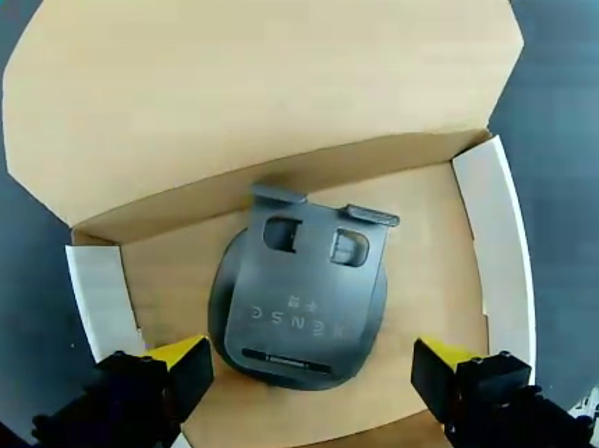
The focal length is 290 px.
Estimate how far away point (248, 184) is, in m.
0.111
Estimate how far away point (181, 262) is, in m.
0.133
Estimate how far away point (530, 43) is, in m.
0.148
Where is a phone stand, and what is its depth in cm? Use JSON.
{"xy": [300, 313], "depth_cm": 11.5}
